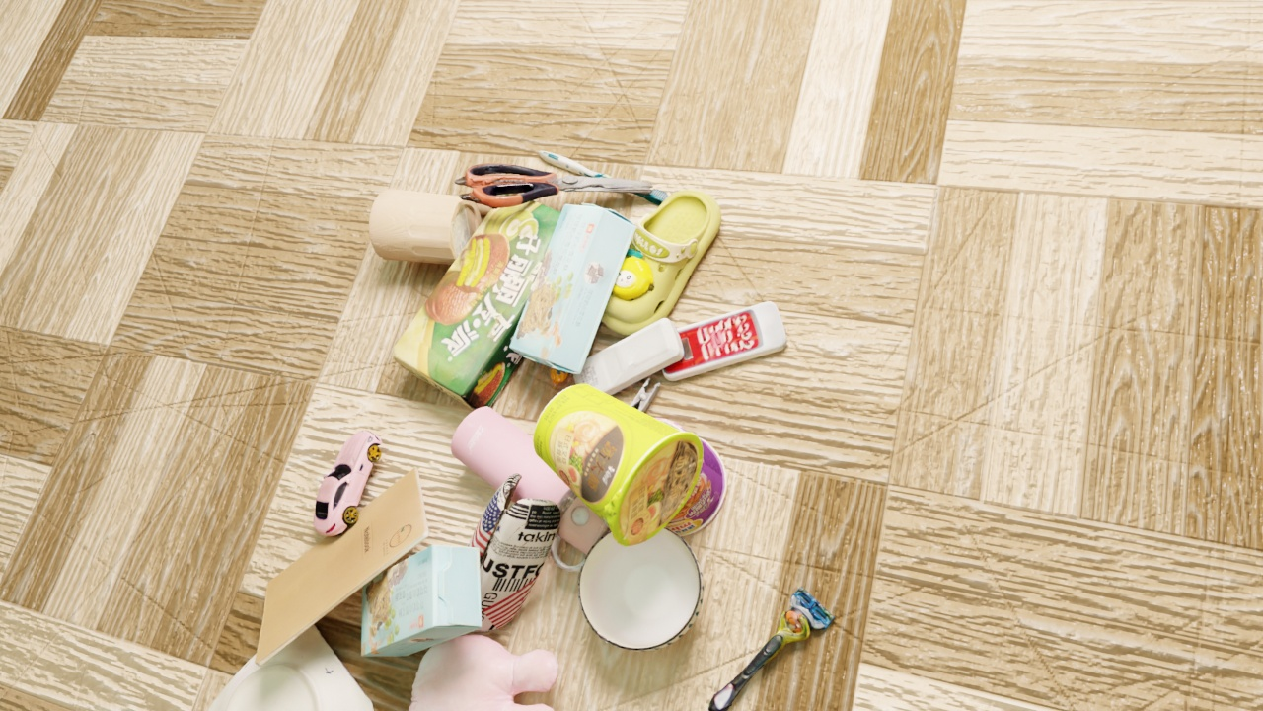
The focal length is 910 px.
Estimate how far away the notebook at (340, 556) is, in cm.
93.6
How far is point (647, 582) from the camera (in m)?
0.823
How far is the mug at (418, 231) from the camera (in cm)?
107.5
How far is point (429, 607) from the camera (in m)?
0.845
